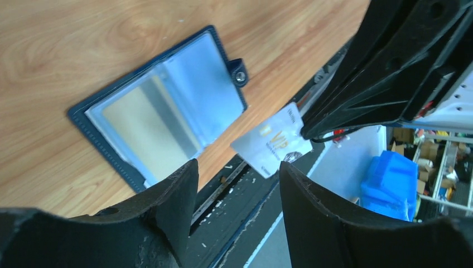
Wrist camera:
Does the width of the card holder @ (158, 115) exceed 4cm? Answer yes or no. yes
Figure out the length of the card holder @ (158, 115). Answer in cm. around 16.0cm
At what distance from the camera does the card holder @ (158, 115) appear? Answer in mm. around 210mm
